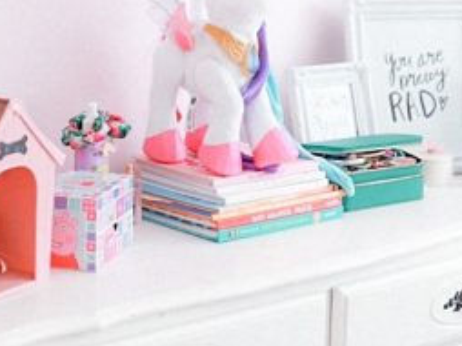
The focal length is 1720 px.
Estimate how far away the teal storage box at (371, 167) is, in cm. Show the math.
Edge pixels: (310, 156), (422, 138)
Real span: about 17.7 cm
Span in pixels = sqrt((422 - 310)^2 + (156 - 138)^2) = 113 px
Distance from the camera = focal length * real span / span in pixels = 1720 * 17.7 / 113 = 269.4 cm
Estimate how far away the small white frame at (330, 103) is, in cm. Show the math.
Edge pixels: (330, 63), (330, 143)
Real span: about 13.3 cm
Span in pixels = 143 - 63 = 80 px
Distance from the camera = focal length * real span / span in pixels = 1720 * 13.3 / 80 = 285.9 cm
